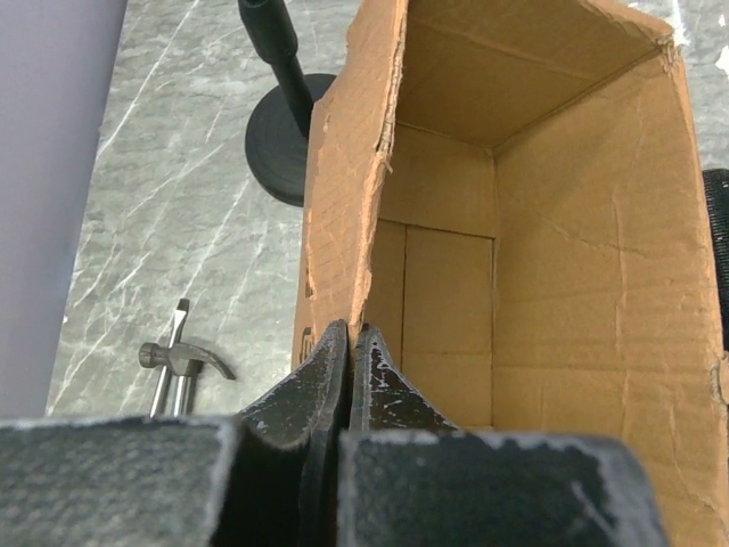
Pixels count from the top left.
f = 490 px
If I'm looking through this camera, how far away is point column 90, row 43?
43.5 cm
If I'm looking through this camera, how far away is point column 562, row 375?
26.2 cm
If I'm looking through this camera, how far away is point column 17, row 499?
3.1 cm
